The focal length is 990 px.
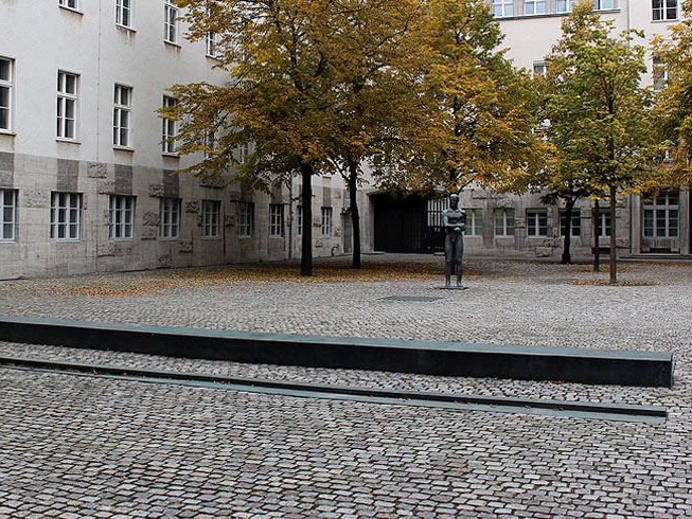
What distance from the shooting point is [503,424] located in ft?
25.3

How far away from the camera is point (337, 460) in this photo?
640 centimetres

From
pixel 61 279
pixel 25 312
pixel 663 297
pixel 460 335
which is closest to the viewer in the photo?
pixel 460 335

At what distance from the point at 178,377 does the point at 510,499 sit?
5.08 m

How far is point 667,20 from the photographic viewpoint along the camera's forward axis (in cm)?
4683

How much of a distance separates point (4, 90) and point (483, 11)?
18.8 meters

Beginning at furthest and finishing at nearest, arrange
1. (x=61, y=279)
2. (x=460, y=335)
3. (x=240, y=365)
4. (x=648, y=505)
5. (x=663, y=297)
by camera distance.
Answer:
(x=61, y=279) > (x=663, y=297) > (x=460, y=335) > (x=240, y=365) > (x=648, y=505)

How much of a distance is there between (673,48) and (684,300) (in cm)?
1156

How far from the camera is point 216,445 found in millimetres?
6793

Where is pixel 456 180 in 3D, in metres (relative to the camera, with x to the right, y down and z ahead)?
(3.53, -2.55, 32.32)

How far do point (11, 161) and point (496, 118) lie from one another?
1511cm

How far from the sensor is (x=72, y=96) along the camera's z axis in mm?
27491

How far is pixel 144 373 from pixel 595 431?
15.3 feet

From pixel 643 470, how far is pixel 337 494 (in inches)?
78.7

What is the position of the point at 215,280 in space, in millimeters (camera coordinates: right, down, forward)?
(-3393, 538, 25605)

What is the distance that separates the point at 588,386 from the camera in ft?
31.3

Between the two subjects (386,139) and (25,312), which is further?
(386,139)

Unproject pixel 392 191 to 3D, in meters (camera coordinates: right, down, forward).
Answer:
(1.55, -2.29, 33.40)

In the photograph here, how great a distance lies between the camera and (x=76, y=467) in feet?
19.9

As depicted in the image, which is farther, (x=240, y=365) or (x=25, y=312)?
(x=25, y=312)

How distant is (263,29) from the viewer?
2683 centimetres

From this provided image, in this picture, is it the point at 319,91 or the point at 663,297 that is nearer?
the point at 663,297

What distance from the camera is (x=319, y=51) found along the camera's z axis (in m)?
26.8
